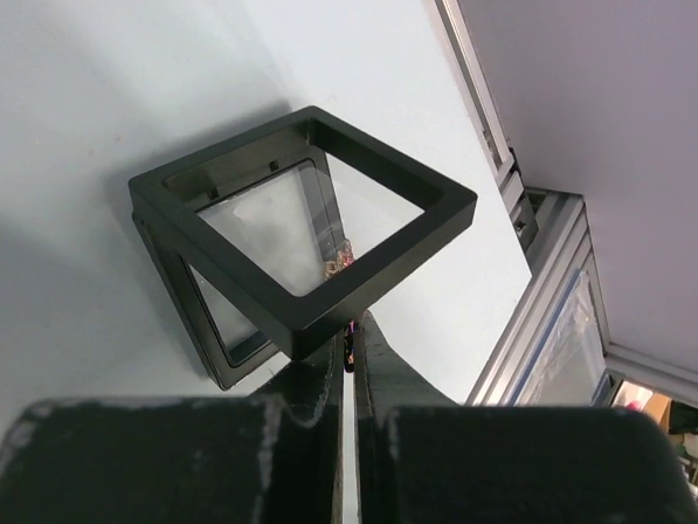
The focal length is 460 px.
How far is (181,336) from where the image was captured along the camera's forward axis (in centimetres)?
14.8

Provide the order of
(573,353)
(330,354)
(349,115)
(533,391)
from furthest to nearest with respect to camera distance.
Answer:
1. (573,353)
2. (533,391)
3. (349,115)
4. (330,354)

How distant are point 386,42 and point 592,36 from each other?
5.40 inches

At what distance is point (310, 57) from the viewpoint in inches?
6.20

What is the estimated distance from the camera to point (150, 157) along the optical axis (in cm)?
12.8

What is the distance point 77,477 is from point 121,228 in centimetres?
10.9

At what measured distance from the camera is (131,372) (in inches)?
5.44

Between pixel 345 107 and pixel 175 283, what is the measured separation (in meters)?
0.090

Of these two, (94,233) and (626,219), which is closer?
(94,233)

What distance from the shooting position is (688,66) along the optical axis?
0.231 meters

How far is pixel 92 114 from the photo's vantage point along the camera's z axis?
0.116 m

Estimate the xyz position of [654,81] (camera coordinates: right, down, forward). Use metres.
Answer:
(0.167, -0.099, 0.247)

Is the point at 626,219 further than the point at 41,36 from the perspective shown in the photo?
Yes

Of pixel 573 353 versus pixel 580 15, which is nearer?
pixel 580 15

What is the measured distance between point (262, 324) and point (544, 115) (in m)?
0.279

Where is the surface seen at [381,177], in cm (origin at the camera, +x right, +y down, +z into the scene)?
(1.0, -2.6, 14.3)

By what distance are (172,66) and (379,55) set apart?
0.277 ft

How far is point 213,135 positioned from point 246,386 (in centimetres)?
9.1

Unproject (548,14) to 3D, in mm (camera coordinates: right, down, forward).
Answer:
(108, -133, 245)

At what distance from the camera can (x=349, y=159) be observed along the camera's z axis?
14.8 centimetres

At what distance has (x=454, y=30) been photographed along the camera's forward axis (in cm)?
21.5

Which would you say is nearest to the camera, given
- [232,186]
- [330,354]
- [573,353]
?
[330,354]

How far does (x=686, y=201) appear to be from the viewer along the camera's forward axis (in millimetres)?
308
